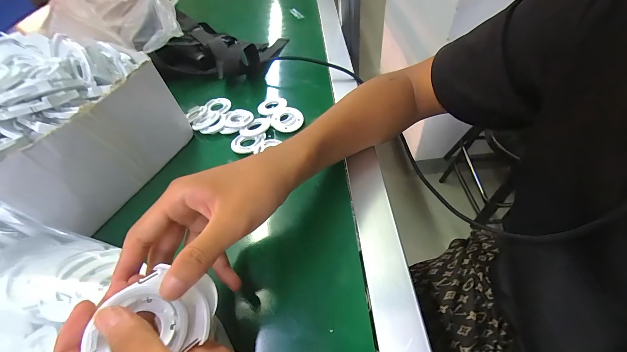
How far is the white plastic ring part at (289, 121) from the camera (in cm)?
37.8
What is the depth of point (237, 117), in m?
0.38
